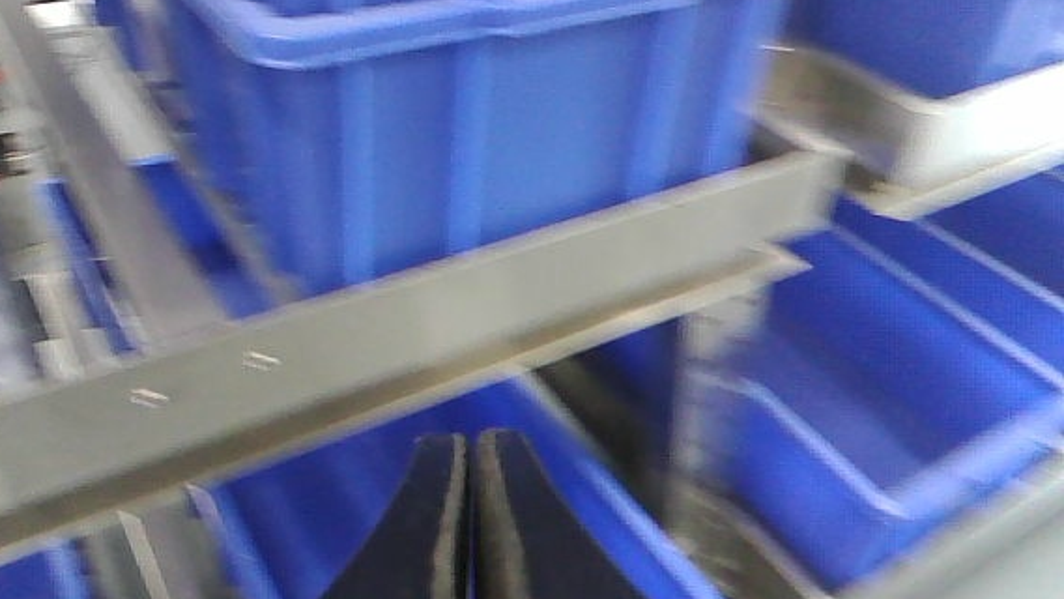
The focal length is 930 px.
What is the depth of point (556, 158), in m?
0.551
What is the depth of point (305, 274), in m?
0.525
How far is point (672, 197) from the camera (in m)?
0.610
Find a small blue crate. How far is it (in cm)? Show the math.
Pixel: (883, 416)
Opposite edges: (786, 545), (952, 309)
Span in pixels = sqrt((952 - 786)**2 + (545 - 309)**2) = 289 px
Real span ~ 36.6 cm
Distance from the camera = focal length * real span / span in pixels = 930 * 36.6 / 289 = 117.8 cm
